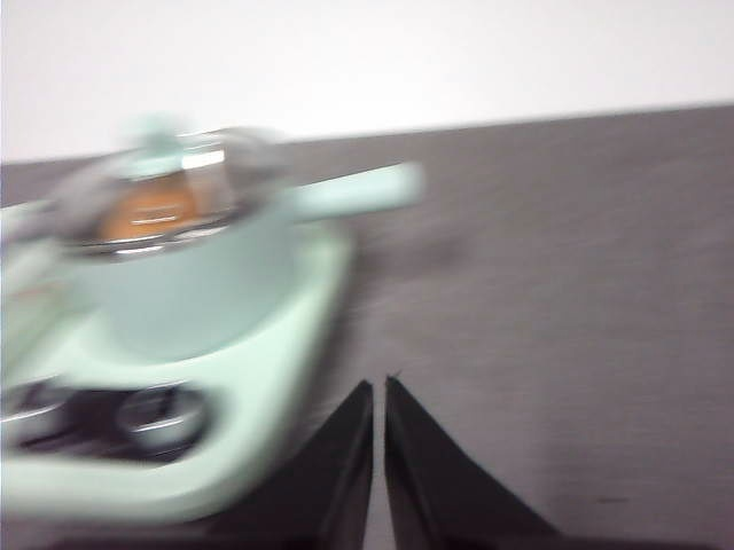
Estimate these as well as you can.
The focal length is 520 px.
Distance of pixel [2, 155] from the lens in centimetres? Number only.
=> 84.9
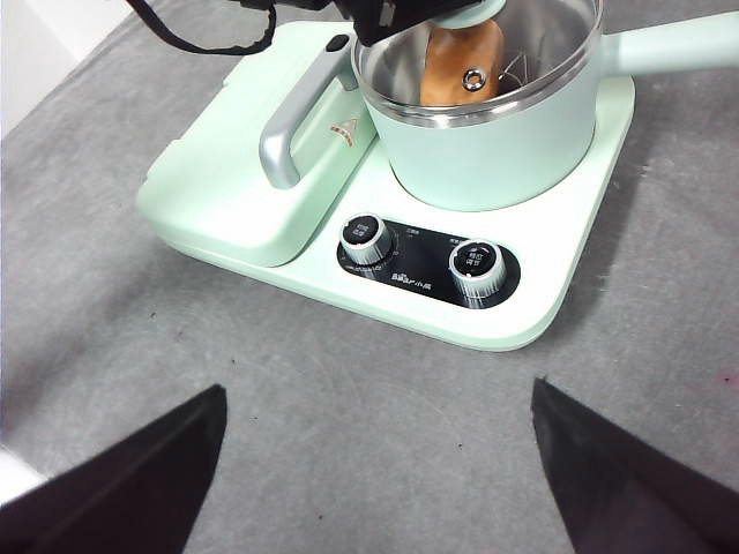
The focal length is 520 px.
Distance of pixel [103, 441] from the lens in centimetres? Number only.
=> 42.4
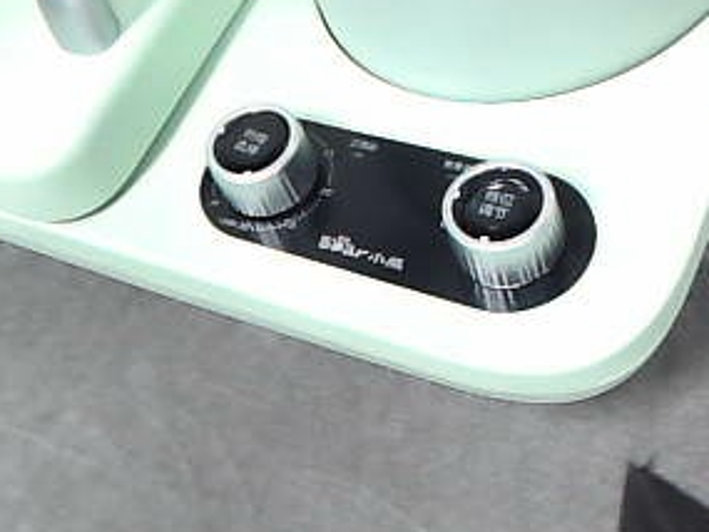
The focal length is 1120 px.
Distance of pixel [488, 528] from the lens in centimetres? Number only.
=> 35.2
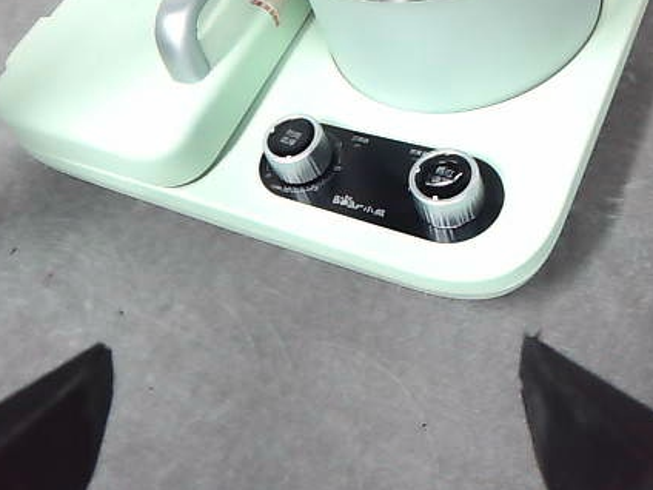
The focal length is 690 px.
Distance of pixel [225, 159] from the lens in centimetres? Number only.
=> 39.2
